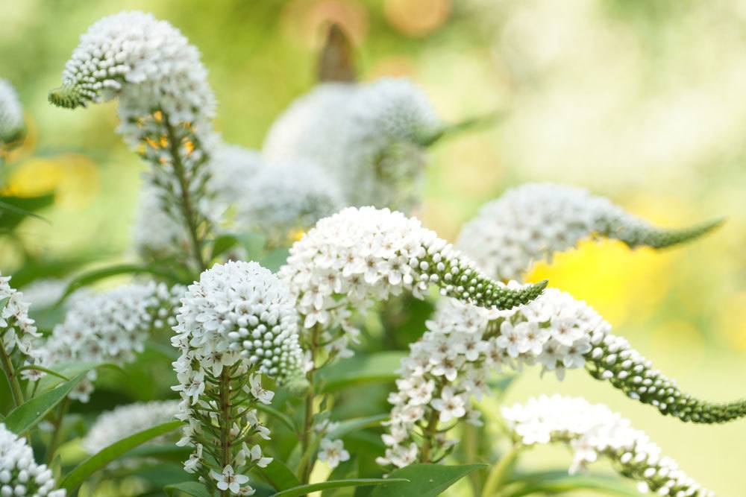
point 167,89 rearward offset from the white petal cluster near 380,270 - 8 centimeters
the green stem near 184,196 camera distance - 61 centimeters
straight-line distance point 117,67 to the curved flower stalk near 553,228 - 20 centimeters
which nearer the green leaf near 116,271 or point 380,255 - point 380,255
